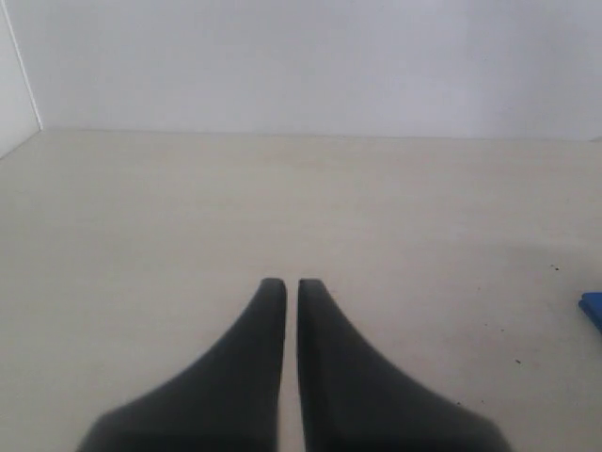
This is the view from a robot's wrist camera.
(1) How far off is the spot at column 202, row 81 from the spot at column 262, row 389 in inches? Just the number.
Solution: 24.2
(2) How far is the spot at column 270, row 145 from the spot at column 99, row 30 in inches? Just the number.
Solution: 10.4
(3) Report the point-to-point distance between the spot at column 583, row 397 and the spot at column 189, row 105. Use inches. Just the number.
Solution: 21.9
